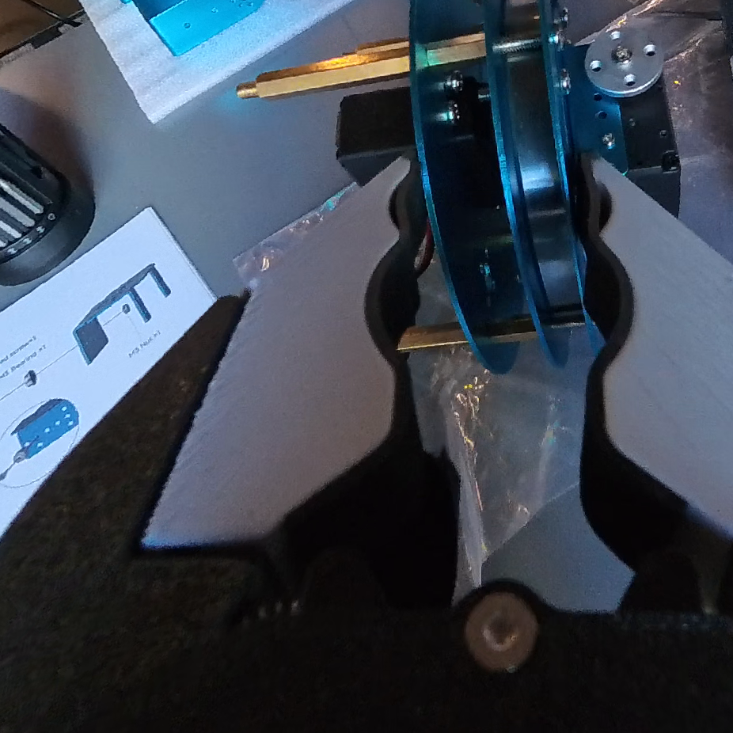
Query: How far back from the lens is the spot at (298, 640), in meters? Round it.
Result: 0.06 meters
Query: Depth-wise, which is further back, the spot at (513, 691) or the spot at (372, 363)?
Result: the spot at (372, 363)
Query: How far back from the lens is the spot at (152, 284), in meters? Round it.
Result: 0.30 meters
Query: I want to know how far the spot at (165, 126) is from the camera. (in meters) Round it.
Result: 0.35 meters
